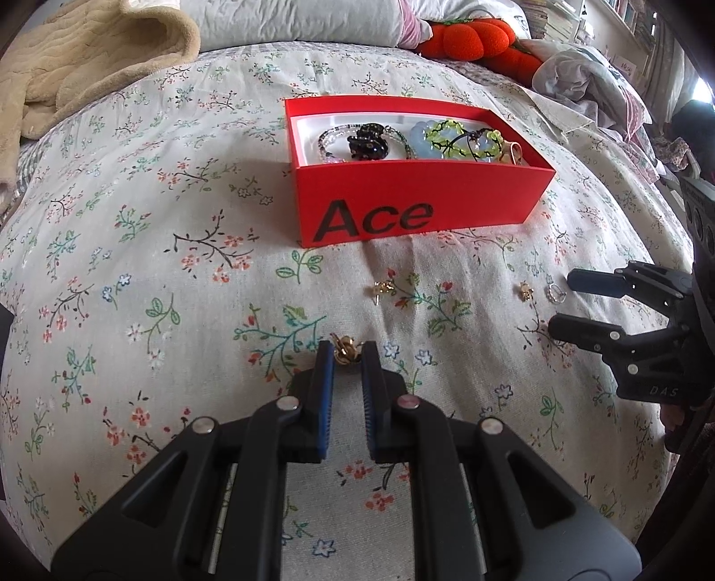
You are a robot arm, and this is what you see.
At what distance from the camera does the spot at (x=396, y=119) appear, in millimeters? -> I'd estimate 174 millimeters.
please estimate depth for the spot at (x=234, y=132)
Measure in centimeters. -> Its depth is about 23.1 centimeters.
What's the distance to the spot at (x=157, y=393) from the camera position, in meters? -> 0.101 meters.
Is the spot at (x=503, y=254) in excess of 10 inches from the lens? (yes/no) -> No
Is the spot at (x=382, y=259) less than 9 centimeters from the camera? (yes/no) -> No
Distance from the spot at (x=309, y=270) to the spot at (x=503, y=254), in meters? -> Best guess: 0.125 meters.
